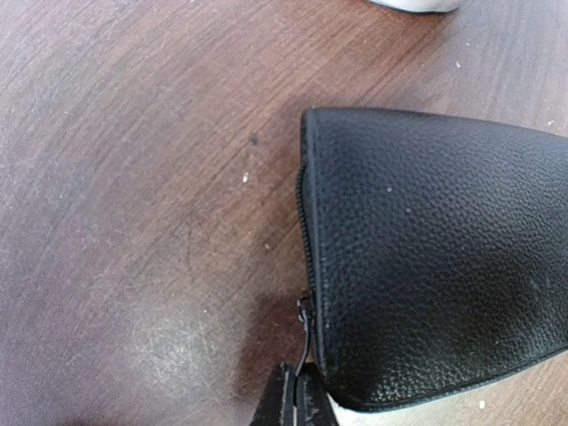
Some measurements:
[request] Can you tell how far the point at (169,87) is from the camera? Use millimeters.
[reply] 120
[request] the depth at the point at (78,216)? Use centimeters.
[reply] 11.2
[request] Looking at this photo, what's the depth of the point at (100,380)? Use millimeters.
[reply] 104
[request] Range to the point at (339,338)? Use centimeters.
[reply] 7.9
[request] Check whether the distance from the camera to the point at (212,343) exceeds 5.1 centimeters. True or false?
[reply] True
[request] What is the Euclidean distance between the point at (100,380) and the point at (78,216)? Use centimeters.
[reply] 7.6
